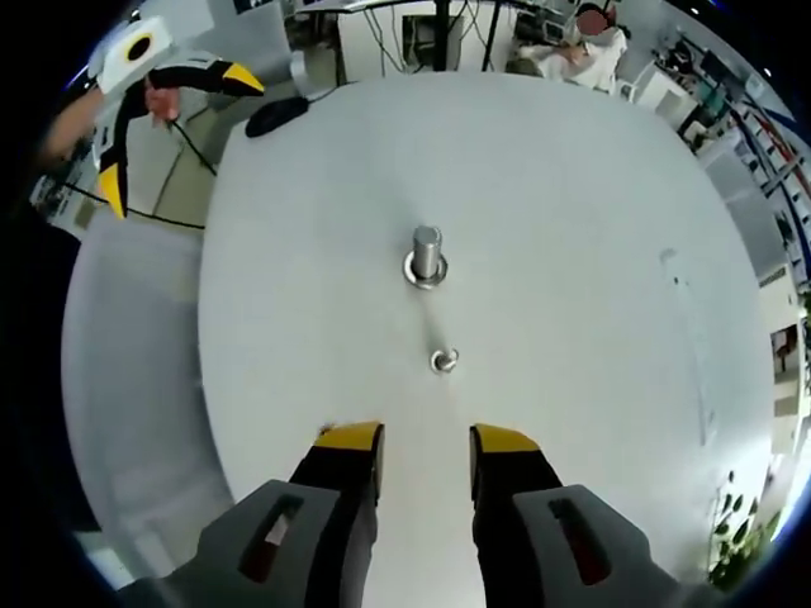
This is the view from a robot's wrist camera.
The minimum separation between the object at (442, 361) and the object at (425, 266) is 5 centimetres.
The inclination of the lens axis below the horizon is 73 deg.
